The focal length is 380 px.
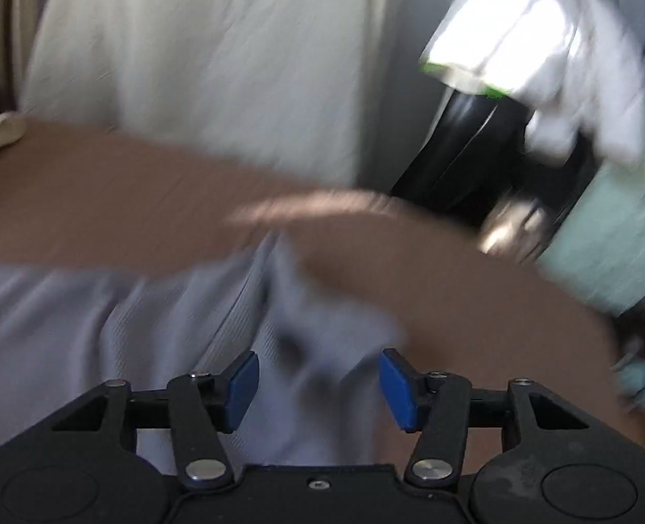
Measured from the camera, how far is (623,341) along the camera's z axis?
1027 millimetres

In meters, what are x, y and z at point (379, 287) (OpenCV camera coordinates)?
(0.058, 0.026, 0.395)

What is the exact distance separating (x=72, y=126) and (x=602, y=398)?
2.787 ft

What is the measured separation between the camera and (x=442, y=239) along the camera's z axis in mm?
491

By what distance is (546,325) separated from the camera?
0.426 m

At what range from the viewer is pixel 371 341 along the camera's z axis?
1.040 feet

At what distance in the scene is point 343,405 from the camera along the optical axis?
277mm

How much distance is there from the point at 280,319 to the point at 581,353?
0.389 meters

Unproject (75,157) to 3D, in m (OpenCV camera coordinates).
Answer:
(-0.340, -0.147, 0.441)

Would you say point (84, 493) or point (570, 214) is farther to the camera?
point (570, 214)

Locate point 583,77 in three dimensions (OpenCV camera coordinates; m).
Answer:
(0.453, -0.324, 0.502)

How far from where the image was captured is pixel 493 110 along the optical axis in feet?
2.161

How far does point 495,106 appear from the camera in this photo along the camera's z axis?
25.73 inches

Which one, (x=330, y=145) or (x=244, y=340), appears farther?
(x=330, y=145)

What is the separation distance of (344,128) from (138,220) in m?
0.431

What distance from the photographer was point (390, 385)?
0.117 metres

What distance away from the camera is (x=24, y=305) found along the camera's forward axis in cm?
25.5

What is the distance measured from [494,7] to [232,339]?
65.5cm

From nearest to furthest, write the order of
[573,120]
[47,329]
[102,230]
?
[47,329] → [102,230] → [573,120]

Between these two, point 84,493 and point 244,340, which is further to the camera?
point 244,340

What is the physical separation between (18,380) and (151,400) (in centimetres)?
22.0

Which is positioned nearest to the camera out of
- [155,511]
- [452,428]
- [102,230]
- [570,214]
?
[155,511]

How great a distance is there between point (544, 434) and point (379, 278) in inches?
13.52
